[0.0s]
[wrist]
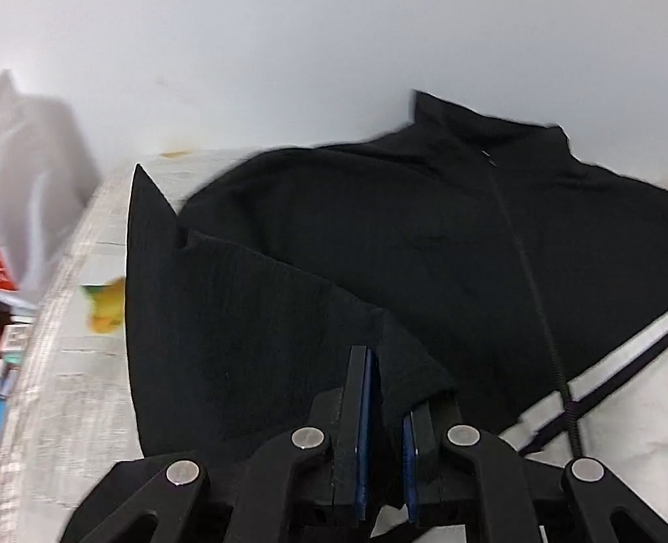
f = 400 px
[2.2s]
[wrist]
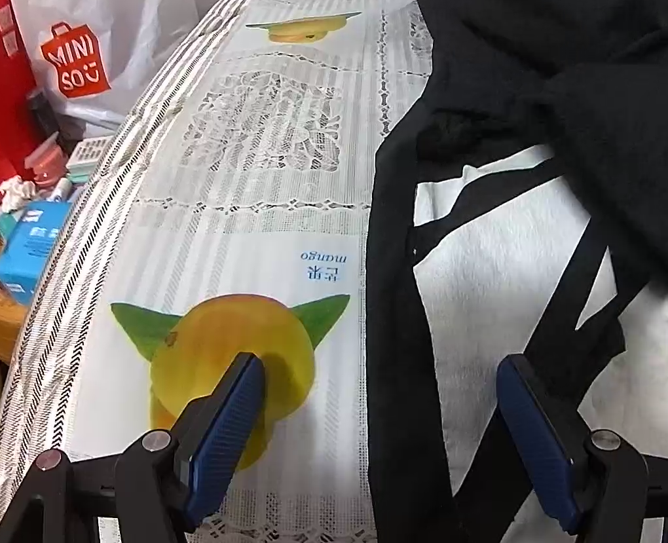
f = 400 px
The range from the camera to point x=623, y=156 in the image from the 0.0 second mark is 43.6cm.
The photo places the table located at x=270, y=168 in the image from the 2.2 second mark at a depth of 16.9cm.
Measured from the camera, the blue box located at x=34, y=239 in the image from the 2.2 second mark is 28.2cm away.
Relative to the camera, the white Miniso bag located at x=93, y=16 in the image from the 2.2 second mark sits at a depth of 29.5cm.
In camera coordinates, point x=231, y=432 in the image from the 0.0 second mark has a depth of 17.5cm.
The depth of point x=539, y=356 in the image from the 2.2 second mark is 10.8cm.
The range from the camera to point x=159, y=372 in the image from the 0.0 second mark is 18.3cm.
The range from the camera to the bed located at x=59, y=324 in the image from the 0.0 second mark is 27.5cm.
